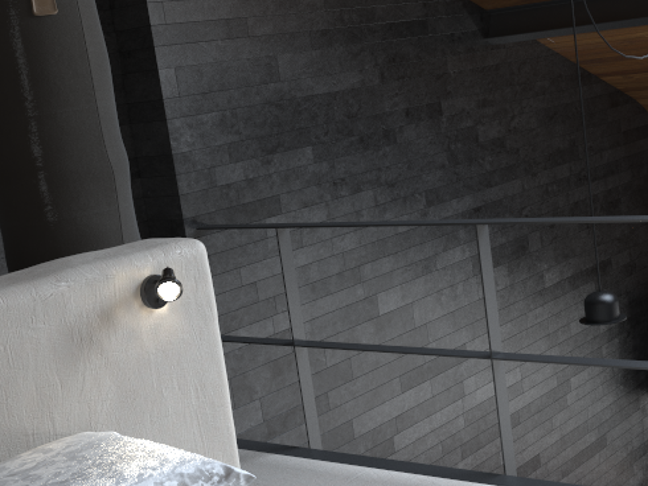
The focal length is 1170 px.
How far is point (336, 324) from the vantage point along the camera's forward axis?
5.53 meters

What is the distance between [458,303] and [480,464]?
0.93 meters

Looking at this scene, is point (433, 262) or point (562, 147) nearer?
point (433, 262)

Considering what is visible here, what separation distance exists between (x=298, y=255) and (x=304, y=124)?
0.60 m

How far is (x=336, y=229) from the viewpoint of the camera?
18.1ft

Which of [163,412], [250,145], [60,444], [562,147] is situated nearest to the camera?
[60,444]

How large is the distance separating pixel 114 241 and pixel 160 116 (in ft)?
3.84

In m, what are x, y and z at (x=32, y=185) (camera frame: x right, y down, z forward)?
(-0.88, -0.17, 3.61)

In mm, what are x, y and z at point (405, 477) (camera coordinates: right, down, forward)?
(294, 849, 4206)

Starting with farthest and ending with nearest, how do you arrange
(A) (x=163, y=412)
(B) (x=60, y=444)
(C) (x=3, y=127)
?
(C) (x=3, y=127) → (A) (x=163, y=412) → (B) (x=60, y=444)

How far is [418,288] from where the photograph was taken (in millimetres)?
6019

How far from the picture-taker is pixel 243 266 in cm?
507

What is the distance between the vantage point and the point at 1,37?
11.6 ft

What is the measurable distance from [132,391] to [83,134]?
1.07m

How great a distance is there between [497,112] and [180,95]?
7.81 feet

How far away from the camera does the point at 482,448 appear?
6.46 m

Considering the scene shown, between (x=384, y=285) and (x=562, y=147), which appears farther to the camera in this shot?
(x=562, y=147)

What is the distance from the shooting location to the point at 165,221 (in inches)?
192

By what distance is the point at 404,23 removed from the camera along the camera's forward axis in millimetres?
5935

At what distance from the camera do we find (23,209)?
363 cm

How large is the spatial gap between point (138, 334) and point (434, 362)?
3.41m

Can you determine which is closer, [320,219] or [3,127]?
[3,127]

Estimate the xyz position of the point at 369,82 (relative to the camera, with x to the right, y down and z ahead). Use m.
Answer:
(0.22, -0.78, 5.72)
